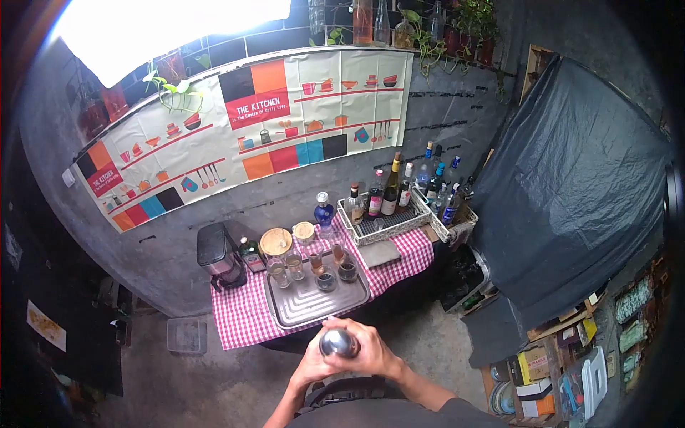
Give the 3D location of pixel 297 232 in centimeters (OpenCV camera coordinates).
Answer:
(-21.6, 8.2, 101.6)

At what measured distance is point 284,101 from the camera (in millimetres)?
660

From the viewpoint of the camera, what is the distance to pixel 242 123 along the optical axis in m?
0.65

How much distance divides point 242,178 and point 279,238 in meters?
0.33

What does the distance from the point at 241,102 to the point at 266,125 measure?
0.13 m

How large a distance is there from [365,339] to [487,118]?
140.4 centimetres

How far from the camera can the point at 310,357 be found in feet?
1.23

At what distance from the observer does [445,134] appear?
41.72 inches

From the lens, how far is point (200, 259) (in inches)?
29.05

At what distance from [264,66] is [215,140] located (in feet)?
1.01

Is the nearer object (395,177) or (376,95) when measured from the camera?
(376,95)

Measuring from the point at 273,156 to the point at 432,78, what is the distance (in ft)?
2.49

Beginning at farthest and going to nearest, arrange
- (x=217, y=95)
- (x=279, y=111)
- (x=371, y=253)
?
(x=371, y=253)
(x=279, y=111)
(x=217, y=95)

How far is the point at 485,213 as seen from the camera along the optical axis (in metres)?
1.04

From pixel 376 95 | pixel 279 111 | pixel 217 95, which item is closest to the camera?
pixel 217 95

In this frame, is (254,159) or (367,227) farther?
(367,227)

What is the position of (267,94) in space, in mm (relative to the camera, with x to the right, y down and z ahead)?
(-251, -399, 616)

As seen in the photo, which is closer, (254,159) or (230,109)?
(230,109)

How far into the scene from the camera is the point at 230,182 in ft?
2.61

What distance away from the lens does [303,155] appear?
33.22 inches

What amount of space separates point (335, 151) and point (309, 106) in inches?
9.14

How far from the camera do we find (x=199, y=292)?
1.18 metres

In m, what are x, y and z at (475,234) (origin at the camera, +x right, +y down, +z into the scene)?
(0.794, 0.117, 1.154)
